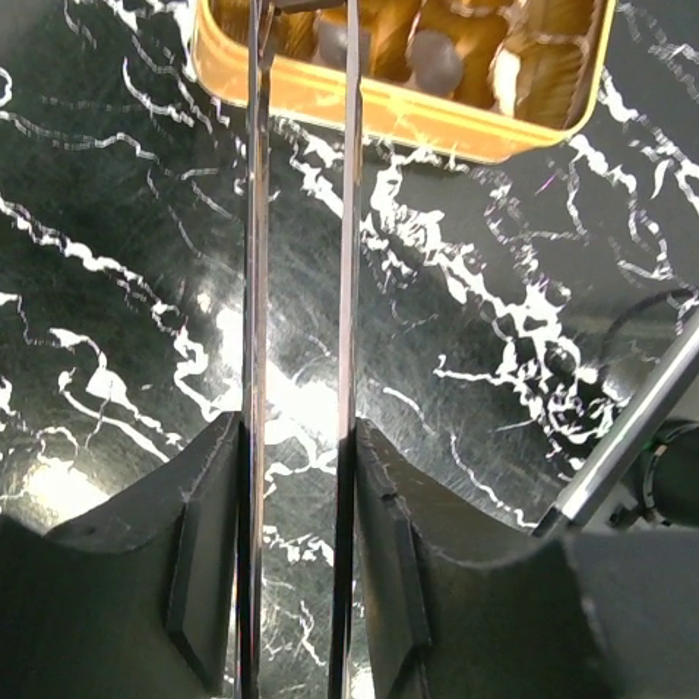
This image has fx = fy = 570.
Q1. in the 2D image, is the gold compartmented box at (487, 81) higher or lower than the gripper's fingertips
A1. higher

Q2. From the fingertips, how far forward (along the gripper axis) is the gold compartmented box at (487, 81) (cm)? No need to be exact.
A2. 20 cm

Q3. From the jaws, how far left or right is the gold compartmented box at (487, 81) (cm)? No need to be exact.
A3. right by 9 cm

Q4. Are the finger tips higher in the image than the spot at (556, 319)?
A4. no

